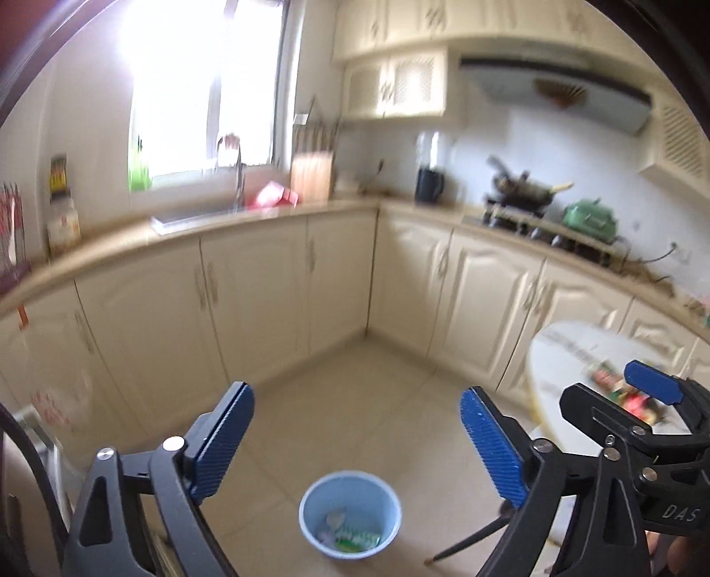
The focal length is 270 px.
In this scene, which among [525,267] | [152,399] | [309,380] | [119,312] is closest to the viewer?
[119,312]

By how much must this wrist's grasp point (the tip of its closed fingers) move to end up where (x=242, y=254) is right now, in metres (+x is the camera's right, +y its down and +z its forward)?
(-0.391, -0.185, 0.757)

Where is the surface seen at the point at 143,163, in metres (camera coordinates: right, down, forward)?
(-1.003, -0.632, 0.887)

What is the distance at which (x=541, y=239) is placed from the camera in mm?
1023

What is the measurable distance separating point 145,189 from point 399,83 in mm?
1522

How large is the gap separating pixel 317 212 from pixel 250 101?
0.951 meters

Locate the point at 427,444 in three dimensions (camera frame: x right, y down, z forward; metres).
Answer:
(0.293, 0.599, 0.987)

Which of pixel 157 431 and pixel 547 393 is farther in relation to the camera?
pixel 157 431

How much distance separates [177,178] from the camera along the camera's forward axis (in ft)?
3.400

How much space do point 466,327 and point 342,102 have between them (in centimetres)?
164.6

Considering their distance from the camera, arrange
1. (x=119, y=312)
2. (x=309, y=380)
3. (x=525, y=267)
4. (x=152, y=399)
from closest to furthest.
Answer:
1. (x=119, y=312)
2. (x=152, y=399)
3. (x=525, y=267)
4. (x=309, y=380)

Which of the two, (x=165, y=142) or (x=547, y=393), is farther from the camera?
(x=165, y=142)

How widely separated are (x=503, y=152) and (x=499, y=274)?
2.654ft

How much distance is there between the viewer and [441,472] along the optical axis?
2.831 ft

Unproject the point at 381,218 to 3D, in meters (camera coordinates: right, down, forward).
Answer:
(0.131, -0.417, 1.401)

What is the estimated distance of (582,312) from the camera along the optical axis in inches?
33.64

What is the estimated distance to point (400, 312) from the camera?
149.4cm

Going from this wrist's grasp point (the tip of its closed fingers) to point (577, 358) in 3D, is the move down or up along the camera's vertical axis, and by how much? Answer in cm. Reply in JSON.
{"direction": "down", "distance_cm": 10.1}

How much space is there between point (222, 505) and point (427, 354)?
1224 millimetres

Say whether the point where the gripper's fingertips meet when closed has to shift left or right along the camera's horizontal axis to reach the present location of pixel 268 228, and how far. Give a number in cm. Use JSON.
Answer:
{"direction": "left", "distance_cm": 31.3}

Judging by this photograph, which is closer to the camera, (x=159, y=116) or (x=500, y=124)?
(x=159, y=116)

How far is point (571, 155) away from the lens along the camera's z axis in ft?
3.310

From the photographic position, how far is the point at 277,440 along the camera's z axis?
950mm

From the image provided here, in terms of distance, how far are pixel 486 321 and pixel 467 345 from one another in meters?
0.171

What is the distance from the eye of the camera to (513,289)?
3.436 feet

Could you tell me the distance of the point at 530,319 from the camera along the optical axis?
1.021 metres

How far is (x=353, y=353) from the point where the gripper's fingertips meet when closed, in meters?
1.386
